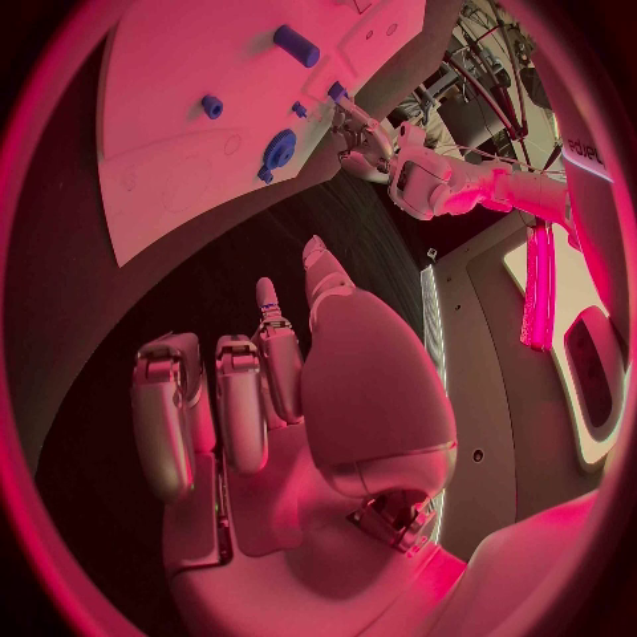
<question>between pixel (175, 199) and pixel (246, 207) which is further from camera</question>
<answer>pixel (246, 207)</answer>
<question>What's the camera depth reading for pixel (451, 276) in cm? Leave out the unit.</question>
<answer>212.9</answer>
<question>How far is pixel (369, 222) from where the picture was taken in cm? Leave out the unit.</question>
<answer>181.4</answer>
